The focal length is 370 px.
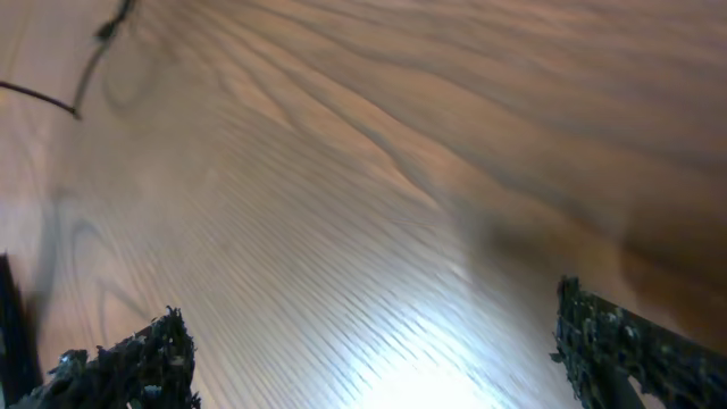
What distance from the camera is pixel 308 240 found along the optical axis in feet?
0.64

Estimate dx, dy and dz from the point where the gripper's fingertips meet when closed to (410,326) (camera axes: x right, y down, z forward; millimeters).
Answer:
(21, 17, 60)

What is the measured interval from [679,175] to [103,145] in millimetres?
464

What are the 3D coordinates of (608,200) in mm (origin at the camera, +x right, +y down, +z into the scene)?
(82, -1, 120)

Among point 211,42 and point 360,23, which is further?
point 211,42

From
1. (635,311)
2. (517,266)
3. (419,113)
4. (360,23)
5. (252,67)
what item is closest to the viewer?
(635,311)

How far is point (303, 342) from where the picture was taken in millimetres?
188

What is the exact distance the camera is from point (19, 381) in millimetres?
404

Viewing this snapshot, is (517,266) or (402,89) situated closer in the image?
(517,266)

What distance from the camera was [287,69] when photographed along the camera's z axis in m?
0.23

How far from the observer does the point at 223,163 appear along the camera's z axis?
252 mm

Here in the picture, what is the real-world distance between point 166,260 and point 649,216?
292 mm

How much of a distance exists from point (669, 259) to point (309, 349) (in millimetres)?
151

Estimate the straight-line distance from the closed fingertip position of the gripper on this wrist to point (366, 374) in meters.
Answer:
0.08

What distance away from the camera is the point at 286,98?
8.74 inches

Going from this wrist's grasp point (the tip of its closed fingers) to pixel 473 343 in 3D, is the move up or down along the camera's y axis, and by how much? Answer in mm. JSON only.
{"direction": "down", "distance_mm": 19}

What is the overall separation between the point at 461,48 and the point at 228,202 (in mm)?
168

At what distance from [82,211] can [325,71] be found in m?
0.35

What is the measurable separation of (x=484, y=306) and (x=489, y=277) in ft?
0.04

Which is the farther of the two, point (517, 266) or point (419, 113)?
point (419, 113)

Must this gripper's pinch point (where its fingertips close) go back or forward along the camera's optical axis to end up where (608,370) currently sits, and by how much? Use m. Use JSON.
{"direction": "back", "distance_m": 0.018}

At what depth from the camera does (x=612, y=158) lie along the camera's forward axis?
12.1cm

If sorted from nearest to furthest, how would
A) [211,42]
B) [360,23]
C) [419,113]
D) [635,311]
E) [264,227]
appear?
[635,311], [419,113], [360,23], [264,227], [211,42]

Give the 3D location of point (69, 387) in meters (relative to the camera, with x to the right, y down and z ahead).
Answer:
(-0.049, 0.031, 0.061)

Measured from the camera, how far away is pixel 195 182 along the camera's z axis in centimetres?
26.9

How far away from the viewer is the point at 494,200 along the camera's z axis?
0.14 meters

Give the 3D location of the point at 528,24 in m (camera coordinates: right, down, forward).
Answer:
(0.066, -0.070, 0.143)
